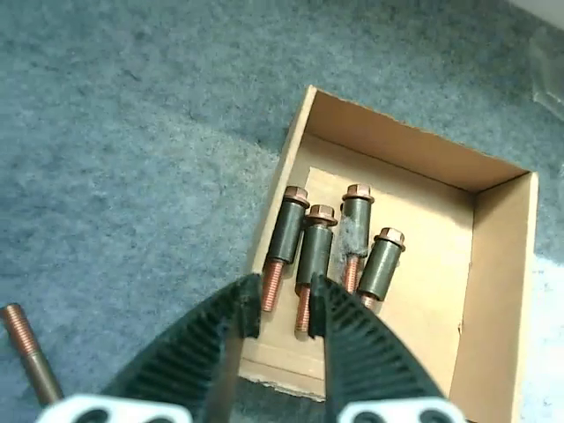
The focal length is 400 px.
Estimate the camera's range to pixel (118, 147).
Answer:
Approximately 239 mm
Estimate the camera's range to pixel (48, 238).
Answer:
Approximately 218 mm
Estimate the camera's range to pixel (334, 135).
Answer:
Approximately 264 mm
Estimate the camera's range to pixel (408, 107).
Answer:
Approximately 298 mm
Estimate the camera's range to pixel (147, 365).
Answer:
Approximately 85 mm
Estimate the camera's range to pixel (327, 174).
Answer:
Approximately 267 mm
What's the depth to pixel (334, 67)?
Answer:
Approximately 291 mm
